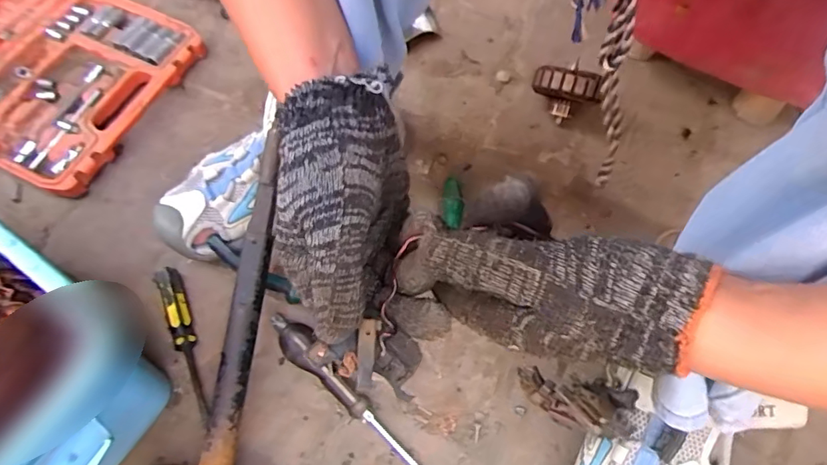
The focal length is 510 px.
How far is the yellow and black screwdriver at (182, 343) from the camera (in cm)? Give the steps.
Opposite edges: (161, 269), (207, 420)
True size parallel to the image plane ≈ 14.4 cm
Apparent size = √((207 - 161)² + (420 - 269)²) = 158 px
Distance from the camera = focal length · true size / apparent size = 510 · 14.4 / 158 = 46.5 cm
